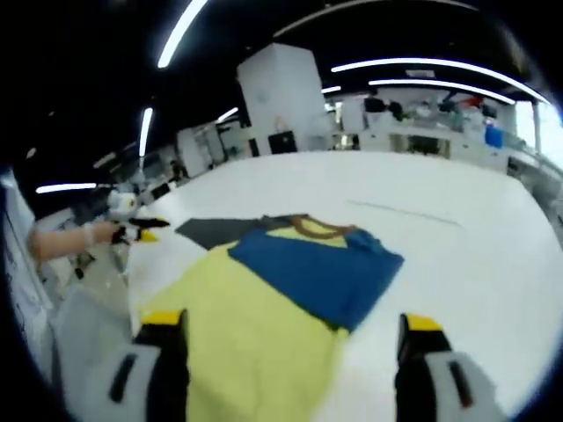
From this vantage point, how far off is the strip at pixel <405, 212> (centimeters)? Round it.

36 centimeters

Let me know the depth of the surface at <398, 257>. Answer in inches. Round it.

10 inches

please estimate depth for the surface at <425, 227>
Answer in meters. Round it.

0.30 meters

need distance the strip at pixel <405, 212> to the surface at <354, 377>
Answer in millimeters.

355 millimeters

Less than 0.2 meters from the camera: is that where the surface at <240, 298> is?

no

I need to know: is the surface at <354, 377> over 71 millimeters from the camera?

yes

